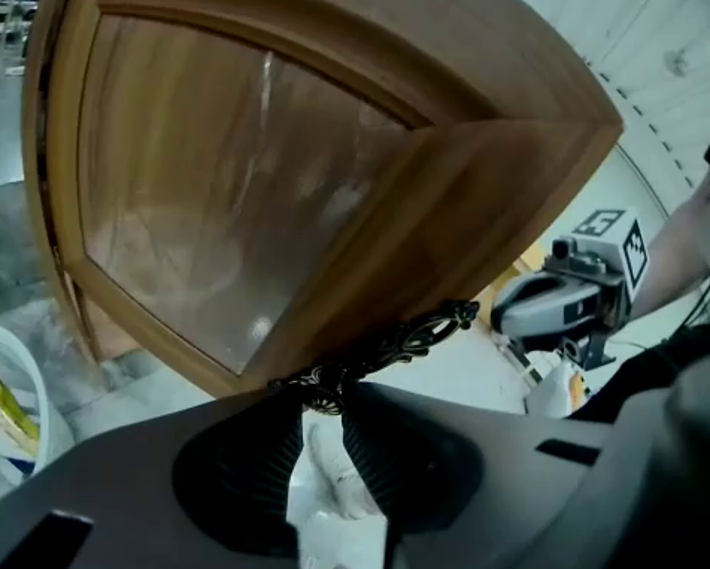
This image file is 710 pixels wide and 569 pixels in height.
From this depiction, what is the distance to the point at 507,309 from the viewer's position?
0.607 feet

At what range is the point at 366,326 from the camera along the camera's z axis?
10.8cm

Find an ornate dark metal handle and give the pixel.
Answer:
(396, 342)

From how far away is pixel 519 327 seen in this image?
175mm

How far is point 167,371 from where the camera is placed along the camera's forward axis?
432 mm

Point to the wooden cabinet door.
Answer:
[285, 179]

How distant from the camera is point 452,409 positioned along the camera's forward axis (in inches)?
2.73

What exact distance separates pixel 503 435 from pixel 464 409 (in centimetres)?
1.9

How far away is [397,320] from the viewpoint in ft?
0.357

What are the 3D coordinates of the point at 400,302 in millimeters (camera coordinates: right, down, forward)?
(21, 8, 104)

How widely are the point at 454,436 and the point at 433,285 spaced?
0.206ft

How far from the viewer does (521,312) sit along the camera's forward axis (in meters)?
0.174

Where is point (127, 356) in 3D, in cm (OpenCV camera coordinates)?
(-53.8, 18.5, 37.0)

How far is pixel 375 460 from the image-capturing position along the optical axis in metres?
0.078
